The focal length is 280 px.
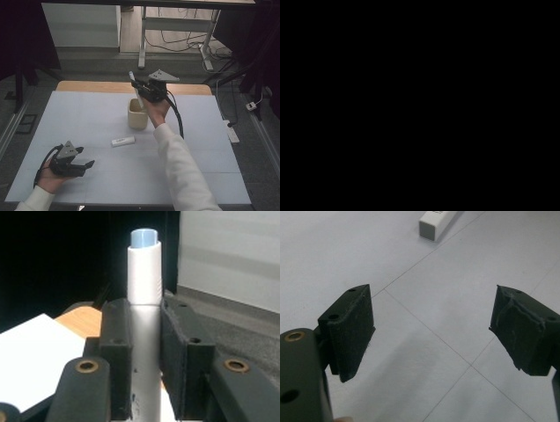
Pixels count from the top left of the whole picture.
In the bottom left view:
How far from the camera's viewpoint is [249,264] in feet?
5.044

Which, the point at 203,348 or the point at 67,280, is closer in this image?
the point at 203,348

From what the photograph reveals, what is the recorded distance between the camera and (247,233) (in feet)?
4.830

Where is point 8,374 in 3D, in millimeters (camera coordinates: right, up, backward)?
(-189, -83, -391)

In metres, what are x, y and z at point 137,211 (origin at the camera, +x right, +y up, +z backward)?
(-0.013, 0.470, -1.244)

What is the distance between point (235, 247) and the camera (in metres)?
1.546

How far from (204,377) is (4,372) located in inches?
15.28

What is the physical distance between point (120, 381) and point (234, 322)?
5.337 ft

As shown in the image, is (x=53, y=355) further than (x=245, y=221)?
No

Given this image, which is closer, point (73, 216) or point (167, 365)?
point (167, 365)

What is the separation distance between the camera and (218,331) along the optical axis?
155.3 centimetres

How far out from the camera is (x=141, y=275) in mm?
94

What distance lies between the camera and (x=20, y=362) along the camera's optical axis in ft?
1.352

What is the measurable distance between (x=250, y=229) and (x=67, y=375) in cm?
156.9

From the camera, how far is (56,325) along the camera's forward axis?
0.496 m

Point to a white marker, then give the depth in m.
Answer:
(145, 327), 0.096 m

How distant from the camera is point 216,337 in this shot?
4.980 ft
